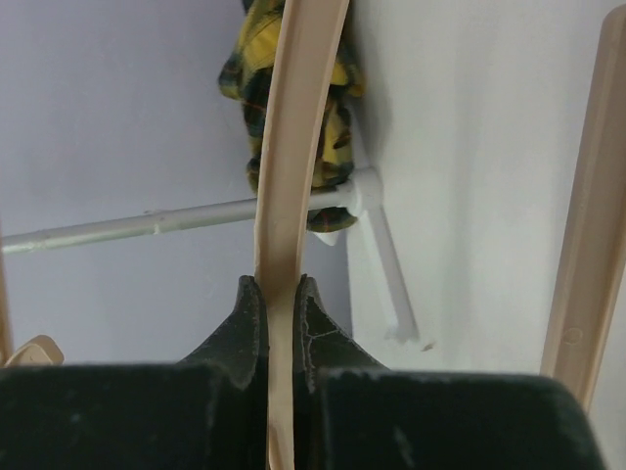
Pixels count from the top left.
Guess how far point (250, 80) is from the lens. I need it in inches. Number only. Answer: 18.5
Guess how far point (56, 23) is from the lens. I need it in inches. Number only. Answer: 20.6
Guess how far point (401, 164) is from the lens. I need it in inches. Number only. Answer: 17.6
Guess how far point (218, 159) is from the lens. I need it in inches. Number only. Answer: 24.9
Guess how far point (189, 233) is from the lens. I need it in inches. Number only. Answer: 25.4
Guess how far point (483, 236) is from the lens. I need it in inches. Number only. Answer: 13.6
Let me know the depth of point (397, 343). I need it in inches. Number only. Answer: 20.8
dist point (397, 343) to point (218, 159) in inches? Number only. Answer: 14.4
